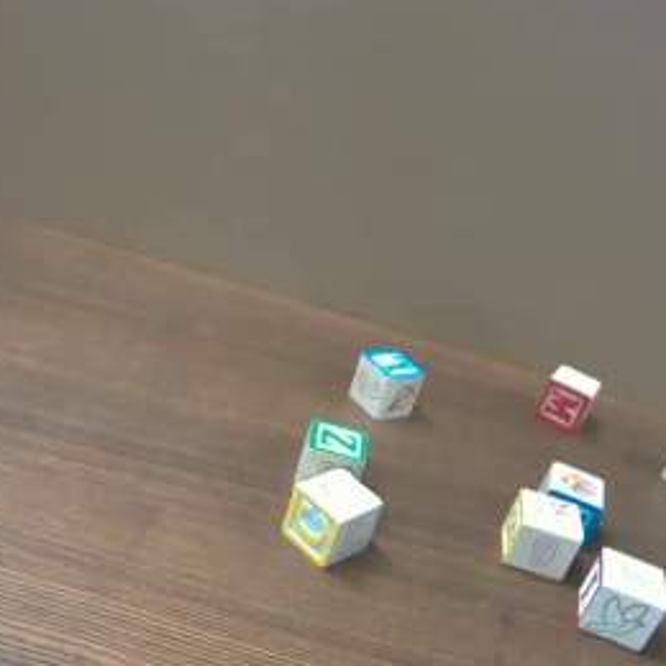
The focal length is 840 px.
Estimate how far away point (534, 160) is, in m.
0.56
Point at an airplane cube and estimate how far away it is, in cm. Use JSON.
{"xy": [626, 587], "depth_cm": 37.3}
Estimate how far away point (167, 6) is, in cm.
54.9
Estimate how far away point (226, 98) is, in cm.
57.2
